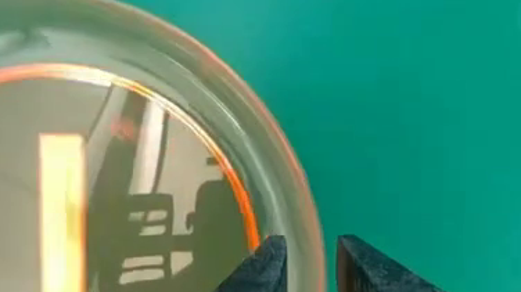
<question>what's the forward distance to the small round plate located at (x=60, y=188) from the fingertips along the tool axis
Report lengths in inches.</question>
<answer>approximately 1.3 inches</answer>
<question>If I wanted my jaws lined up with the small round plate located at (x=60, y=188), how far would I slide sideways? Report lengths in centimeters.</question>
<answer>7.6 centimeters left</answer>
